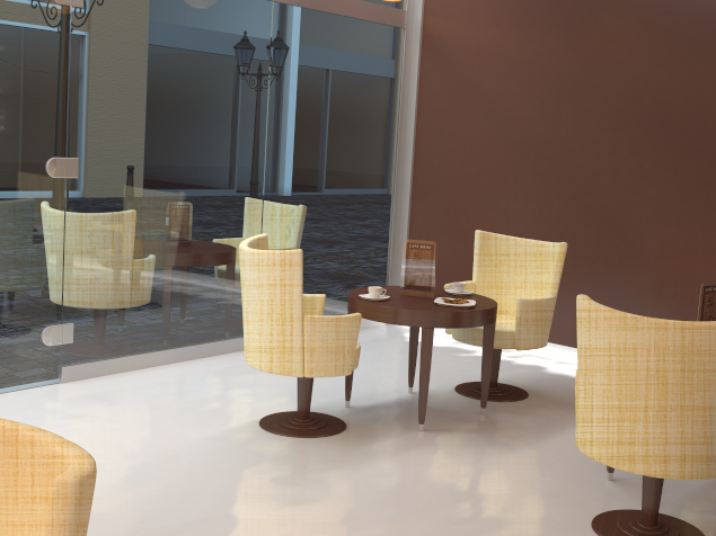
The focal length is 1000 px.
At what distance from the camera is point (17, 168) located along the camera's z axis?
570cm

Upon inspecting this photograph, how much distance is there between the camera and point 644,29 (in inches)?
275

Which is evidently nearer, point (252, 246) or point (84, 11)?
point (252, 246)

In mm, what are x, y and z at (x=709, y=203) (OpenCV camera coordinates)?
(2400, -442, 6727)

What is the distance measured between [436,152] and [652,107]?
1918 mm

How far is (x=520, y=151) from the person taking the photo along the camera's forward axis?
25.4 ft

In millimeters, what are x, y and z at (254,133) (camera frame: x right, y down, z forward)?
(-731, -952, 7071)

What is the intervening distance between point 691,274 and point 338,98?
294 cm

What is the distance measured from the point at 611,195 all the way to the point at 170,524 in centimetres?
439

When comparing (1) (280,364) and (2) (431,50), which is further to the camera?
(2) (431,50)

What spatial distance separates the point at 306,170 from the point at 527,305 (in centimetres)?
226

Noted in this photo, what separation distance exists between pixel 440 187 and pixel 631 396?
455cm

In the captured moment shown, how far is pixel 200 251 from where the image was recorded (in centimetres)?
683

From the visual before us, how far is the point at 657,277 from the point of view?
7036 mm

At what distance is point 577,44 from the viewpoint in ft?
24.1

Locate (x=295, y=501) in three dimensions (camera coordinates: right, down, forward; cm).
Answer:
(-27, 102, 440)

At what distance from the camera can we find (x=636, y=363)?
384 cm

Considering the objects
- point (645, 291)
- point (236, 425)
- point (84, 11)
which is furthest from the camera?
point (645, 291)

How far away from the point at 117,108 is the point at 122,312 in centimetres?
128

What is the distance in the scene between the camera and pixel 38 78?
5723 mm

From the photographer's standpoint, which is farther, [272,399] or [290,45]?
[290,45]

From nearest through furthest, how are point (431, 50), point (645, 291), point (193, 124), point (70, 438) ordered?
1. point (70, 438)
2. point (193, 124)
3. point (645, 291)
4. point (431, 50)

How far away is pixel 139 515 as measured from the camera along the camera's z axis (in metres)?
4.17
